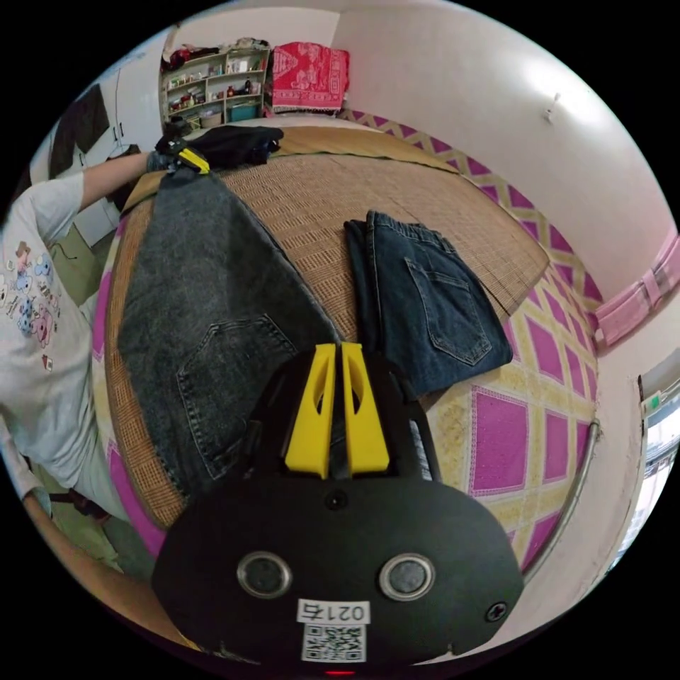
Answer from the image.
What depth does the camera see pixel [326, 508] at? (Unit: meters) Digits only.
0.043
